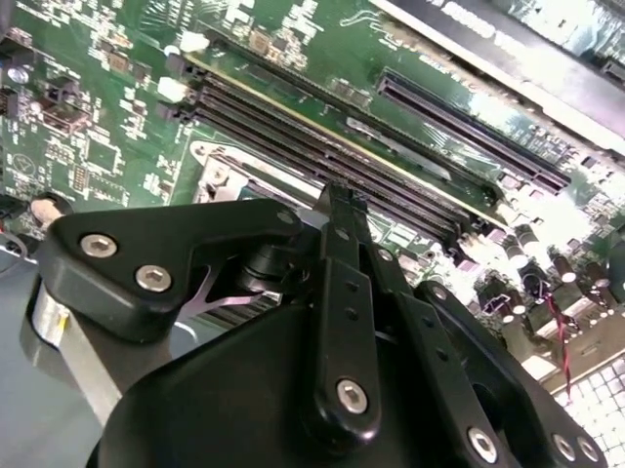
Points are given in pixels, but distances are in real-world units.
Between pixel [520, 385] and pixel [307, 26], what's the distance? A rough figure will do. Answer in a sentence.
A straight line from pixel [520, 385] to pixel [307, 26] would be 138 mm long.

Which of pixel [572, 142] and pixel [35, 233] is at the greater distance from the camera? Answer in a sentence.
Looking at pixel [572, 142] and pixel [35, 233], the one further back is pixel [35, 233].

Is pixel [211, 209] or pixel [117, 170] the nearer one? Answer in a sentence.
Looking at pixel [211, 209] and pixel [117, 170], what sits nearer the lens is pixel [211, 209].

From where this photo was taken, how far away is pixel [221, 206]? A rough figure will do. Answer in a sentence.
The distance from the camera to pixel [221, 206] comes out to 102 mm.

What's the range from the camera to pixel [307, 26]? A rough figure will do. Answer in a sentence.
In this image, the depth of pixel [307, 26] is roughly 148 mm.

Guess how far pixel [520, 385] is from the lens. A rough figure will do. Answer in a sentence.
From the viewpoint of this photo, pixel [520, 385] is 90 mm away.

